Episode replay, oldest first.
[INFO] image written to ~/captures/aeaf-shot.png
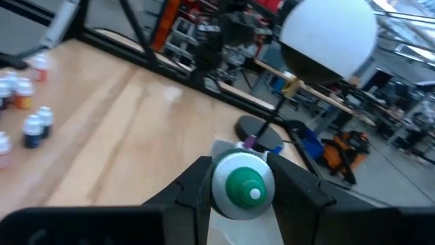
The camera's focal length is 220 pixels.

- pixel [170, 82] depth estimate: 0.66 meters
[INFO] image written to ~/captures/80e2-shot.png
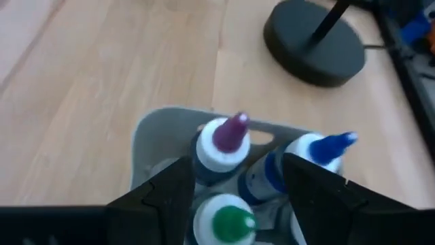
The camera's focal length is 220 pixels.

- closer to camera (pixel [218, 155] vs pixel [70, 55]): pixel [218, 155]
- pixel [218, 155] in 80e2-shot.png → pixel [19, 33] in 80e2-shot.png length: 0.26 meters
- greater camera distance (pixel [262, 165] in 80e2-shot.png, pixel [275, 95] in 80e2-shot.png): pixel [275, 95] in 80e2-shot.png
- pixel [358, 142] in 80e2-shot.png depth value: 0.27 meters
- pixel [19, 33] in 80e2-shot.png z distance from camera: 0.23 meters
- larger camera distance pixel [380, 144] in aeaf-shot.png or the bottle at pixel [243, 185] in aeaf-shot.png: pixel [380, 144] in aeaf-shot.png
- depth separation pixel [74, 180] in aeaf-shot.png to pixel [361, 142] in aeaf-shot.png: 2.28 meters
